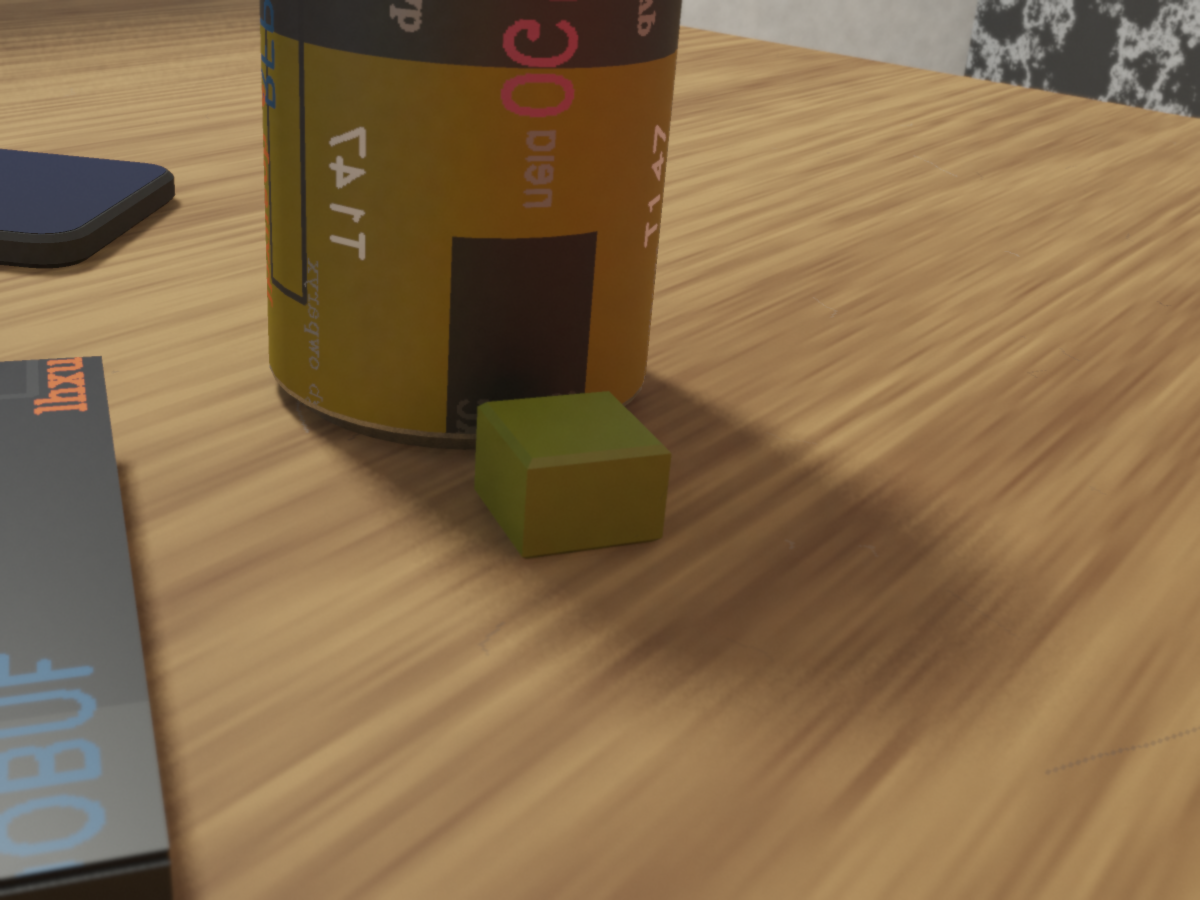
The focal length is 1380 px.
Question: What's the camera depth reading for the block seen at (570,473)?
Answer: Depth: 20.9 cm.

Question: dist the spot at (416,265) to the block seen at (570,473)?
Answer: Just about 4.7 cm.

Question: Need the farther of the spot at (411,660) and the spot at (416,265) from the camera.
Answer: The spot at (416,265) is deeper.

